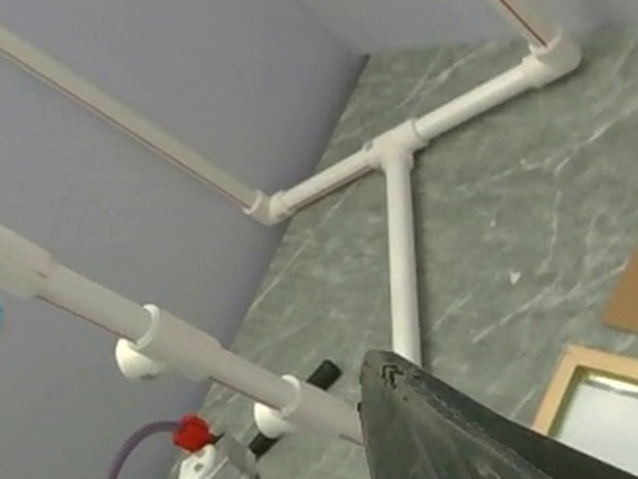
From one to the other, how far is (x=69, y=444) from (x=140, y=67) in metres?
0.43

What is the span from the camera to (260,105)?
41.79 inches

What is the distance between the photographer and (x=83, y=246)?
916 mm

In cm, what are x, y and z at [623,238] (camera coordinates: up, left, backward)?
(0.1, -24.7, -77.8)

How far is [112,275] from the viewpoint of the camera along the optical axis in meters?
0.95

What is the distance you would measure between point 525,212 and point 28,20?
0.53 meters

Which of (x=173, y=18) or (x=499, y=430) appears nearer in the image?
(x=499, y=430)

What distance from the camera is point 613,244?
78.0 cm

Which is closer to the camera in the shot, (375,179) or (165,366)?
(165,366)

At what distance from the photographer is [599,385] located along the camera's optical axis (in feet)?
2.37

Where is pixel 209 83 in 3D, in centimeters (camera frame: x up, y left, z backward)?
(18.5, 13.2, -100.7)

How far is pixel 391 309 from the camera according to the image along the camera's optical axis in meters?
0.90

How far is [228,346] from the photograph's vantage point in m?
1.07

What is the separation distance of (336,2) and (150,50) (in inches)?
9.76

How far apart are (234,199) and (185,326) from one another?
472 mm

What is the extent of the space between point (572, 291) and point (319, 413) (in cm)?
25.5

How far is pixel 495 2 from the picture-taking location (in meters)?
0.82

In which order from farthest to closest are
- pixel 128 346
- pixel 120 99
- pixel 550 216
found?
pixel 120 99, pixel 550 216, pixel 128 346

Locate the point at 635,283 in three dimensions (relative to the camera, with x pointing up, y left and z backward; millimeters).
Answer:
(-36, -246, -748)

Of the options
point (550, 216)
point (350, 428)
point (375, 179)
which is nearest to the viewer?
point (350, 428)

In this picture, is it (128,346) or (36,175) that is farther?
(36,175)

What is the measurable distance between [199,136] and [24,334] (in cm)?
31.1

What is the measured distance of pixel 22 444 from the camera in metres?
0.89
